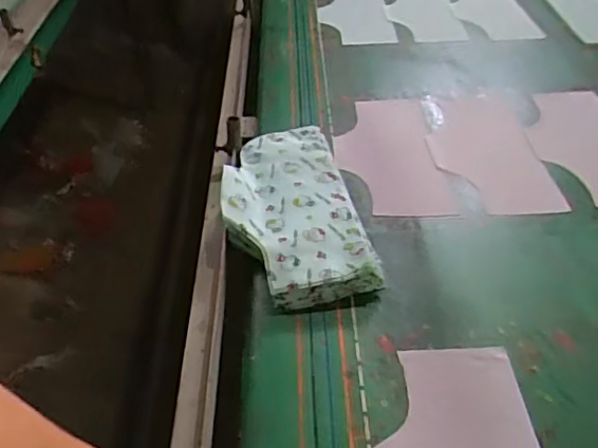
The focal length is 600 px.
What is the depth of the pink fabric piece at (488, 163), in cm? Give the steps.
Edges: (438, 100), (569, 211)
Actual size ≈ 26.4 cm
Size in pixels = √((569 − 438)² + (211 − 100)²) = 172 px
Depth = focal length × actual size / size in pixels = 600 × 26.4 / 172 = 92.1 cm
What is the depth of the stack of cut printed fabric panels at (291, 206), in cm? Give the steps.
Edges: (258, 135), (332, 303)
Actual size ≈ 24.4 cm
Size in pixels = √((332 − 258)² + (303 − 135)²) = 184 px
Depth = focal length × actual size / size in pixels = 600 × 24.4 / 184 = 79.6 cm
